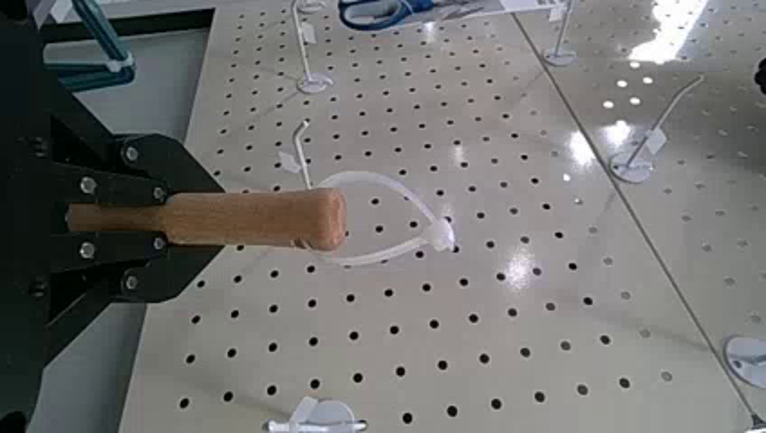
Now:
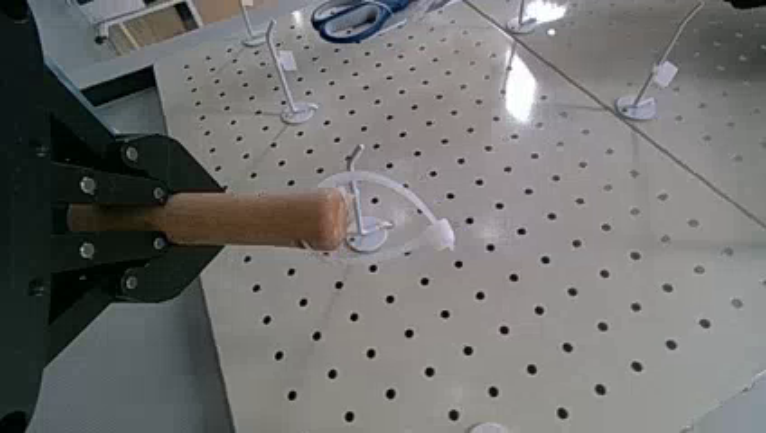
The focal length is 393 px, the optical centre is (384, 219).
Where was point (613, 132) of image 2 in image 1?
[593, 185]
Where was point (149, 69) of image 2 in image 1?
[210, 10]
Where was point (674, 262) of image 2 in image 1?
[586, 324]
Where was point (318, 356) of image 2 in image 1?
[231, 295]
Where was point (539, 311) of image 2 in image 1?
[434, 324]
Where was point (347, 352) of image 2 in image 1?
[255, 301]
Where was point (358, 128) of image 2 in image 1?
[357, 112]
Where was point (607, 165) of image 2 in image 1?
[570, 214]
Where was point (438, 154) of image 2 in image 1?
[416, 156]
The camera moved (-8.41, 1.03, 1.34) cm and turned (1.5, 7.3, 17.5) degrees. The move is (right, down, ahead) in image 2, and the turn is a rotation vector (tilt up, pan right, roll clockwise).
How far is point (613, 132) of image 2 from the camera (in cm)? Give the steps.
In image 1: (593, 185)
Lens distortion: small
Corrected for the turn = (593, 185) rotated by (-1.5, -7.3, -17.5) degrees = (516, 146)
Parallax in x = 516 - 613 = -97 px
Pixels from centre = 516 - 384 = 132 px
Depth = (focal length * move right - pixels from centre * move ahead) / parallax = (393 * (-8.41) - 132 * 1.34) / (-97) = (-3305.13 - 176.88) / (-97) = -3482.01 / (-97) = 35.9 cm
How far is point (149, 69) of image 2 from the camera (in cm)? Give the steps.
In image 1: (210, 10)
Lens distortion: small
Corrected for the turn = (210, 10) rotated by (-1.5, -7.3, -17.5) degrees = (91, 81)
Parallax in x = 91 - 149 = -58 px
Pixels from centre = 91 - 384 = -293 px
Depth = (focal length * move right - pixels from centre * move ahead) / parallax = (393 * (-8.41) - (-293) * 1.34) / (-58) = (-3305.13 - (-392.62)) / (-58) = -2912.51 / (-58) = 50.2 cm
